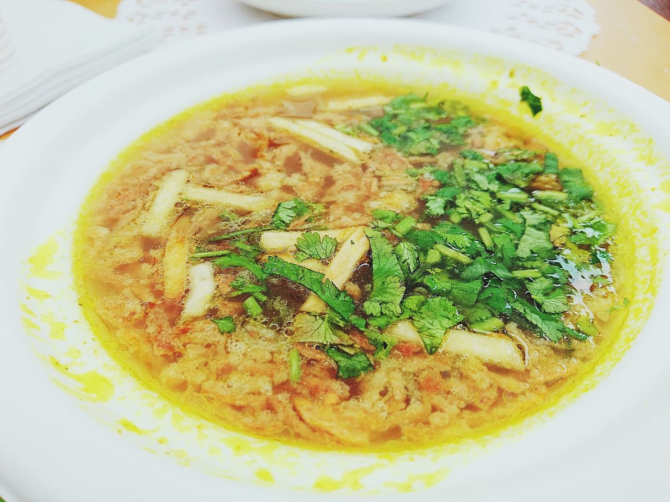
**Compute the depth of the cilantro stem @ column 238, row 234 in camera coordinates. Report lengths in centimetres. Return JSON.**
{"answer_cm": 21.6}

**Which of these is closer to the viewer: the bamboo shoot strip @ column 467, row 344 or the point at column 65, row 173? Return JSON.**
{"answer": "bamboo shoot strip @ column 467, row 344"}

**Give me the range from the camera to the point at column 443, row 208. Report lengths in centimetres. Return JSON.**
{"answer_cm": 22.5}

